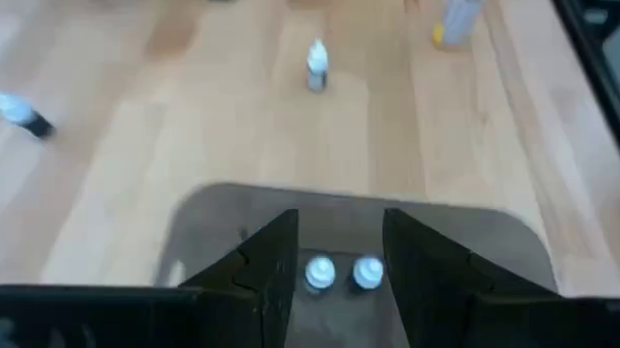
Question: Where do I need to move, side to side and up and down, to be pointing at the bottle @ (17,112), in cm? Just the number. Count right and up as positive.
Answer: -23.9, 0.7

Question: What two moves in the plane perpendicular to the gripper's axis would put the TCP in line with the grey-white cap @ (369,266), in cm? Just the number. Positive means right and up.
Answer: 3.2, -7.8

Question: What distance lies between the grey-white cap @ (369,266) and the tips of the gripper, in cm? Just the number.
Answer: 11.9

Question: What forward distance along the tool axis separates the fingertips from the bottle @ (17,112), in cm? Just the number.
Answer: 16.4

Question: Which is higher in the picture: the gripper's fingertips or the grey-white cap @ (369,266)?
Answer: the gripper's fingertips

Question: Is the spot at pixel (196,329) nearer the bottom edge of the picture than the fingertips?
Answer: yes

